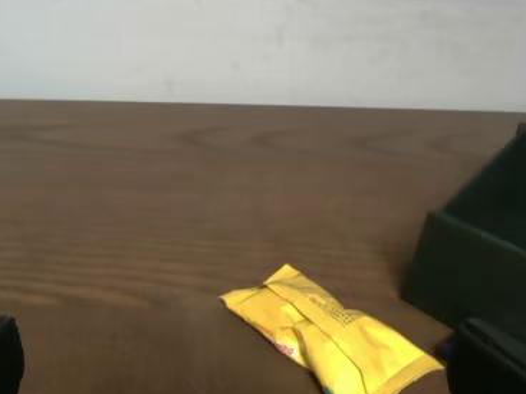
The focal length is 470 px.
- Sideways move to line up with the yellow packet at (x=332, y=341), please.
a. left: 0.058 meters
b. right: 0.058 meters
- b
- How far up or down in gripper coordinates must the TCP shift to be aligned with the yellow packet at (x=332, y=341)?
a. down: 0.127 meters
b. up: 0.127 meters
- a
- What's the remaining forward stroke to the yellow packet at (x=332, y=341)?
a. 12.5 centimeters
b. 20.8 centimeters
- a
